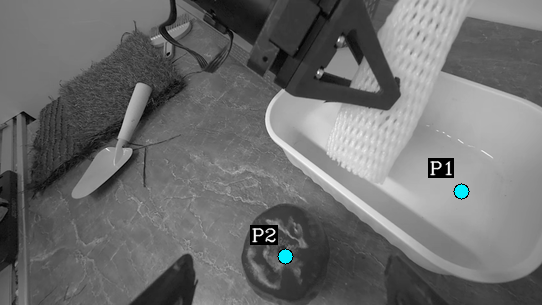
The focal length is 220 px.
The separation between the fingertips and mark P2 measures 0.063 m.
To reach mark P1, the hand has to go right.
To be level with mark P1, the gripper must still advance 0.111 m.
